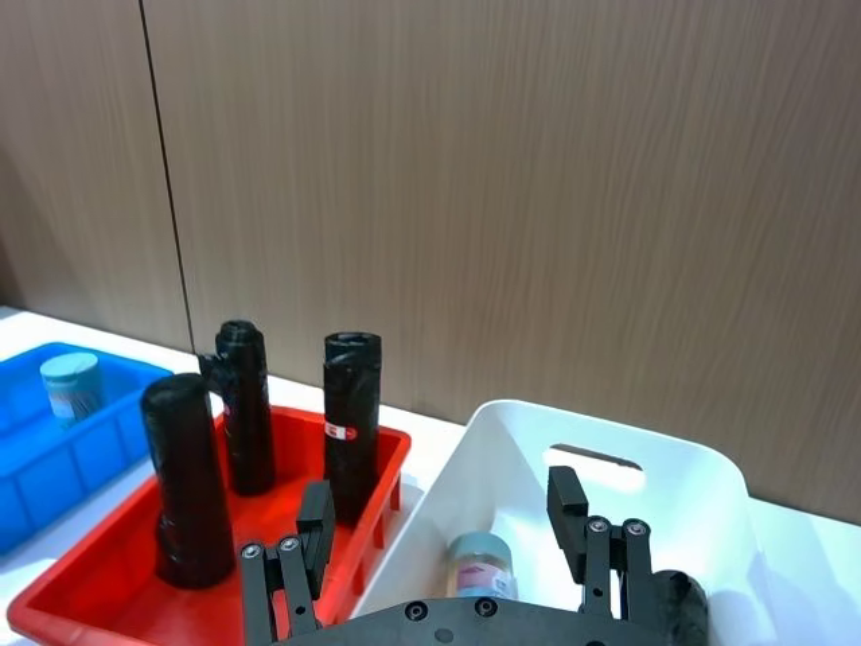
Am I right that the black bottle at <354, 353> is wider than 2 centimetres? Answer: Yes
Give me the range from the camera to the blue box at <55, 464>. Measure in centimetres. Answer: 43.3
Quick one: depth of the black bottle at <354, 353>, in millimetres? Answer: 411
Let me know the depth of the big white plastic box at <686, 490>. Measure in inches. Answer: 16.3
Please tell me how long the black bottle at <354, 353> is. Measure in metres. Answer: 0.161
